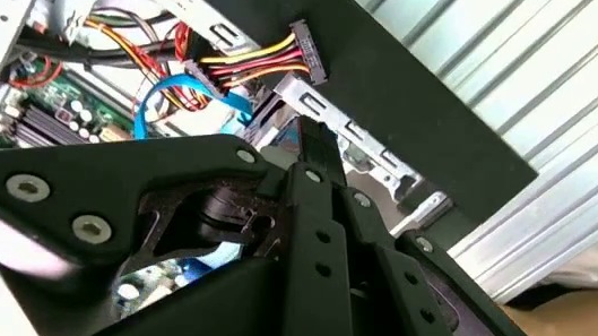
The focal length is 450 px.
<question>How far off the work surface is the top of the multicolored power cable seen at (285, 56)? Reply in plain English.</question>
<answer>Its top is 0.179 m up.</answer>
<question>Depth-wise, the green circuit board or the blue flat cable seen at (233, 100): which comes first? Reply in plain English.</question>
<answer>It looks like the blue flat cable is nearer.</answer>
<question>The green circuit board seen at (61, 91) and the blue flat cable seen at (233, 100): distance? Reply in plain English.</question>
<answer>My estimate is 0.173 m.</answer>
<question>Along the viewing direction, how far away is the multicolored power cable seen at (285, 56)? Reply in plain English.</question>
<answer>That's 0.170 m.</answer>
